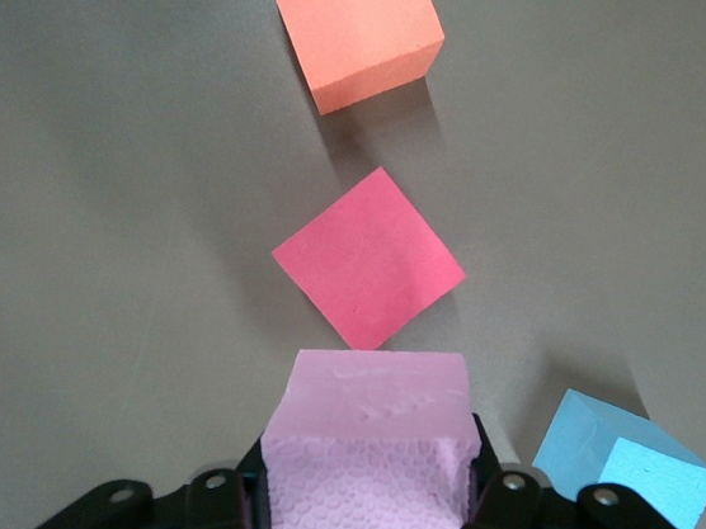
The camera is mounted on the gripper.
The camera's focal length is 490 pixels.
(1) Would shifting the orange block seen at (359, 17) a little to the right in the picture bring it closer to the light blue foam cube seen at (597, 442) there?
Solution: yes
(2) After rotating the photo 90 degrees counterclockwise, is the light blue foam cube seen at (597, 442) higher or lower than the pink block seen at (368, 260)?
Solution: higher
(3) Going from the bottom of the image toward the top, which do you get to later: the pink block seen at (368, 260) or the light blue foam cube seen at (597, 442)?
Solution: the pink block
